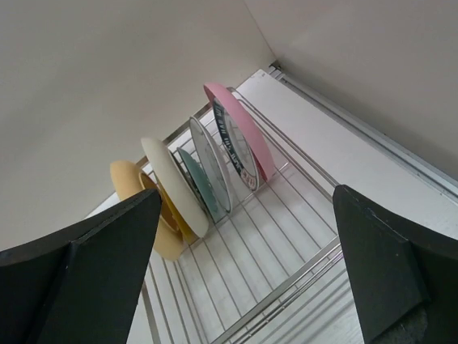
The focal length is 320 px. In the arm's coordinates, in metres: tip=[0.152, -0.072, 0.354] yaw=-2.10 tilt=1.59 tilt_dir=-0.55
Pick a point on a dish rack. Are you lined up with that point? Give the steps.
Dish rack: pixel (254, 277)
Spot straight below the gripper: (391, 336)
Gap right in the image ≈ -0.180 m
Gap up in the image ≈ 0.101 m
Image right, in the arm's axes = (cos(yaw), sin(yaw)) = (cos(-2.10), sin(-2.10)) = (-0.505, -0.863)
Image up, in the arm's axes = (-sin(yaw), cos(yaw)) = (0.863, -0.505)
Move = gap right × image right + gap up × image up = -0.180 × (-0.505, -0.863) + 0.101 × (0.863, -0.505) = (0.178, 0.104) m
New position = tip + move = (0.152, -0.072) + (0.178, 0.104) = (0.330, 0.032) m
Length of the move = √(0.178² + 0.104²) = 0.206 m
Lined up (within 0.02 m)? 0.206 ≥ 0.02, so no
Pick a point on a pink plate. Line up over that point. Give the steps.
Pink plate: pixel (215, 91)
Spot straight below the gripper: (391, 336)
Gap right in the image ≈ -0.128 m
Gap up in the image ≈ 0.297 m
Image right, in the arm's axes = (cos(yaw), sin(yaw)) = (cos(-2.10), sin(-2.10)) = (-0.505, -0.863)
Image up, in the arm's axes = (-sin(yaw), cos(yaw)) = (0.863, -0.505)
Move = gap right × image right + gap up × image up = -0.128 × (-0.505, -0.863) + 0.297 × (0.863, -0.505) = (0.321, -0.040) m
New position = tip + move = (0.152, -0.072) + (0.321, -0.040) = (0.473, -0.112) m
Length of the move = √(0.321² + (-0.040)²) = 0.323 m
Lined up before moving (within 0.02 m)? 0.323 ≥ 0.02, so no
